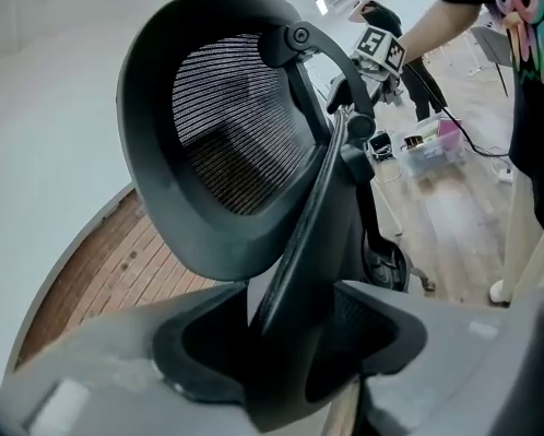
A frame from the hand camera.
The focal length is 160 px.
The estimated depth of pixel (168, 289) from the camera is seven hundred fifty-six millimetres.
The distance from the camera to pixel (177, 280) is seven hundred ninety-five millimetres.
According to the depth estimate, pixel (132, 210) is seven hundred thirty-five millimetres from the camera.
